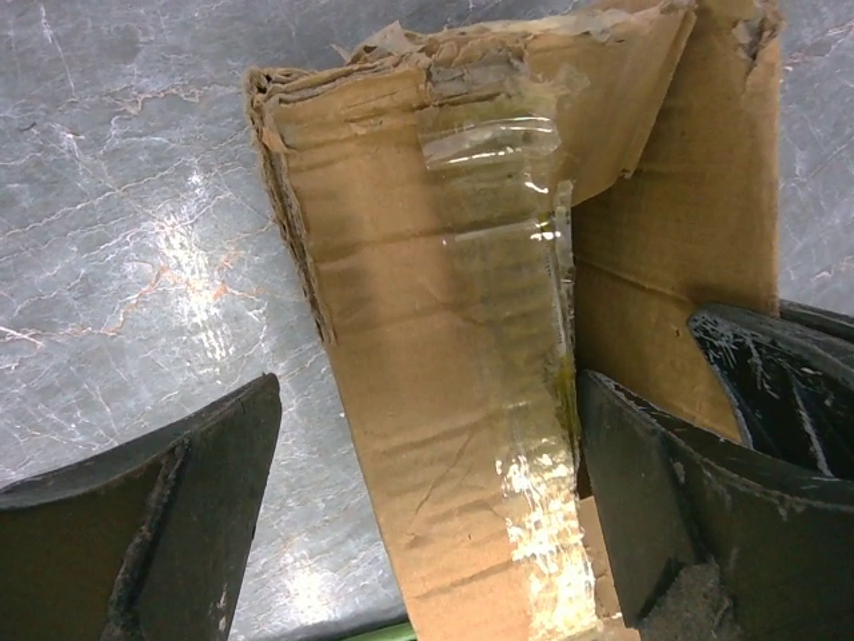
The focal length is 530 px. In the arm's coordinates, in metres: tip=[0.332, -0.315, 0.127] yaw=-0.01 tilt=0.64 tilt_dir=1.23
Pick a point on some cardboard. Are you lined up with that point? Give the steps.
Cardboard: pixel (473, 497)
Spot straight below the gripper: (427, 390)
Gap right in the image ~ 0.008 m
Gap up in the image ~ -0.025 m
Image right, in the arm's axes = (cos(yaw), sin(yaw)) = (cos(-0.01), sin(-0.01)) = (1.000, -0.010)
Image up, in the arm's axes = (-sin(yaw), cos(yaw)) = (0.010, 1.000)
Move = gap right * image right + gap up * image up = 0.008 * (1.000, -0.010) + (-0.025) * (0.010, 1.000) = (0.008, -0.025) m
Goal = tip + move = (0.332, -0.315) + (0.008, -0.025) = (0.340, -0.340) m
Distance to move = sqrt(0.008**2 + (-0.025)**2) = 0.026 m
Lined up (within 0.02 m)? 0.026 >= 0.02, so no
